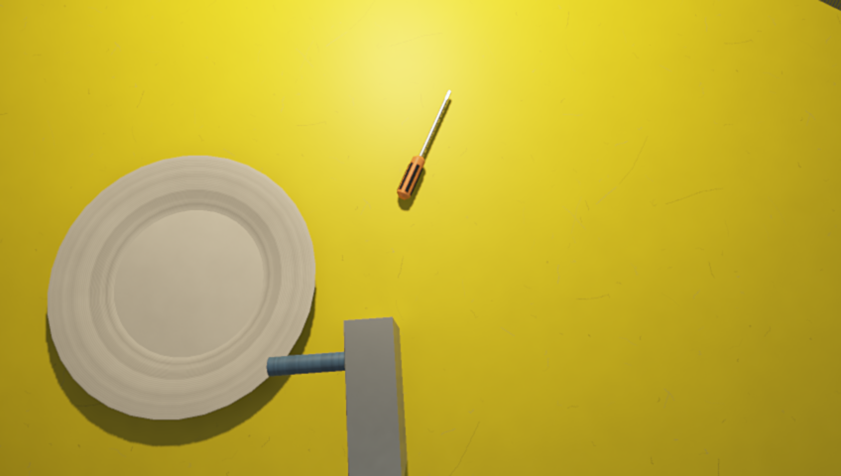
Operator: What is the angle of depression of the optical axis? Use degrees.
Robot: 75
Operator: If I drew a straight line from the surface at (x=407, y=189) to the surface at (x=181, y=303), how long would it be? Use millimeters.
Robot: 227
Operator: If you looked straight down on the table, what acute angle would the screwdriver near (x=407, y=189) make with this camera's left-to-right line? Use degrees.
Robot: 67
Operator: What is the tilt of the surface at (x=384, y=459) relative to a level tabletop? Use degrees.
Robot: 0
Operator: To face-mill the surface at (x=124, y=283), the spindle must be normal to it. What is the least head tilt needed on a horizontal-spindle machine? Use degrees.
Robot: 90
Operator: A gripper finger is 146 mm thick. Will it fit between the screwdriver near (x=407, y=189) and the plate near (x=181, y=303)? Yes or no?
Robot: No
